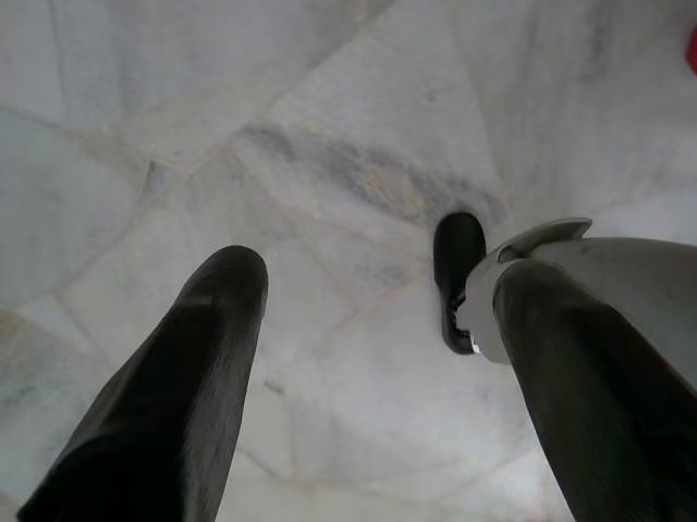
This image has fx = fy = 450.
Measure how much further back the spot at pixel column 254, row 178 is relative to the spot at pixel column 585, row 328. Answer: 57.3 cm.
What's the depth to the spot at pixel column 521, row 203? Answer: 61.5 cm.
If I drew a straight line from the spot at pixel column 521, row 203 to the spot at pixel column 383, row 73, how long would it be? Answer: 26.3 cm.
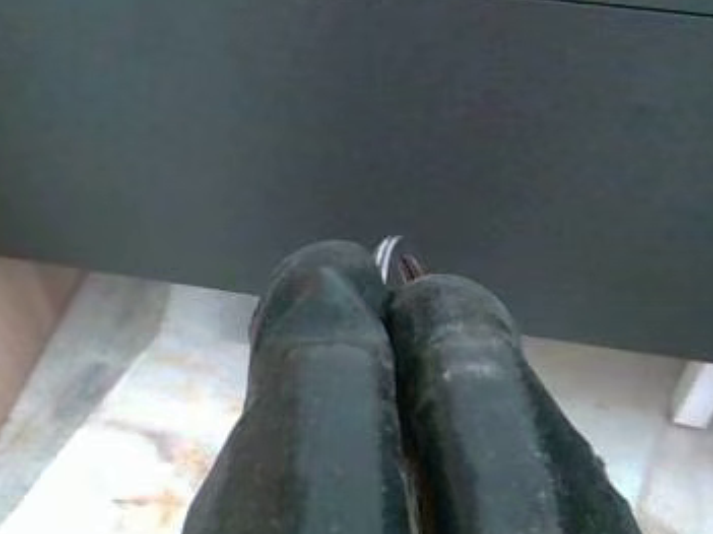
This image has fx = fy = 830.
Measure how much further back the spot at pixel column 275, row 88 is relative to the spot at pixel column 462, row 340. Answer: 51.4 cm.
What's the depth to the spot at pixel column 157, row 301? Answer: 106.0 cm.
If I drew a straight line from the spot at pixel column 539, row 398 to the spot at pixel column 179, row 401, how long would it be? Answer: 92.8 cm.
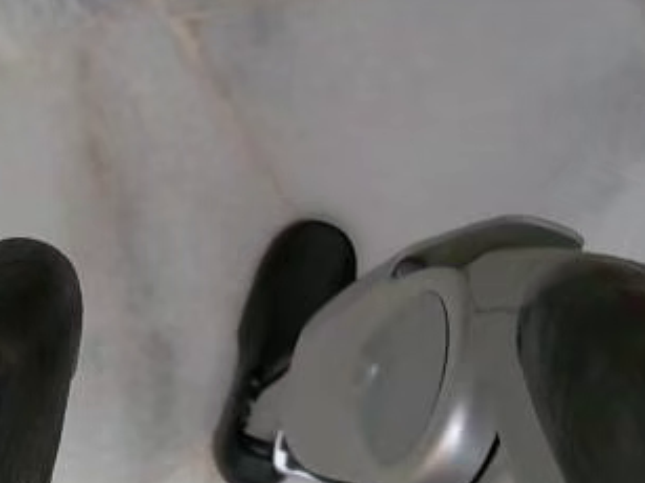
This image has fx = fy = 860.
What's the depth to the spot at pixel column 141, row 211? Answer: 59.8 cm.
If I drew a straight line from the spot at pixel column 164, row 114 to the spot at pixel column 261, row 448, how long would it be? Answer: 24.6 cm.
